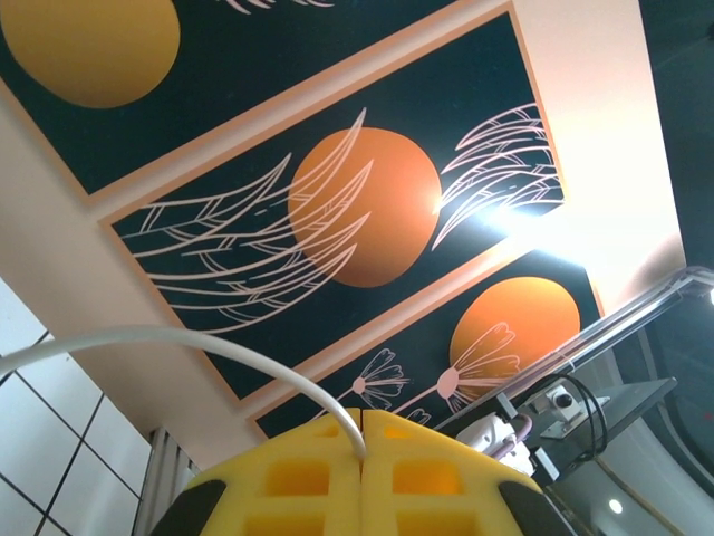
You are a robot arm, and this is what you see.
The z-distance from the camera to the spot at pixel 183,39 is 520 millimeters.
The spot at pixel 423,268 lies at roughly 689 millimeters from the camera.
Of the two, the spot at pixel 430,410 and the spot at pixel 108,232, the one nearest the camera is the spot at pixel 108,232.
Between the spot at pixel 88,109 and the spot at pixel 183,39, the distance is 139 millimeters.
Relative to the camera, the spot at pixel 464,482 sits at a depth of 65 millimeters.
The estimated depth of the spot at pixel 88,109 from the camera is 513 millimeters.
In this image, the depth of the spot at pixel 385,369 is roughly 721 millimeters.
